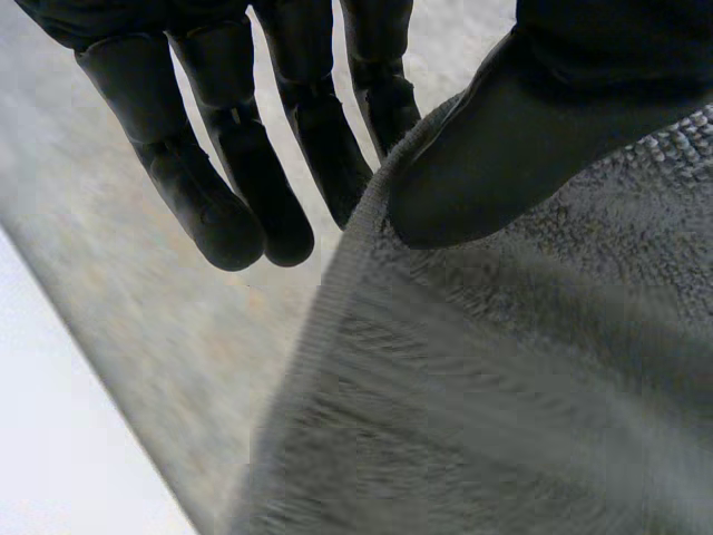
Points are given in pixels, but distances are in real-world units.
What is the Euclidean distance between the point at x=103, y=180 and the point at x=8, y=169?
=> 0.158 m
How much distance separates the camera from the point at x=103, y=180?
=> 0.724 m
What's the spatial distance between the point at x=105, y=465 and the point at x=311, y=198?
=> 0.512 m
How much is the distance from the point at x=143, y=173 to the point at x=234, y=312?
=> 0.283 m
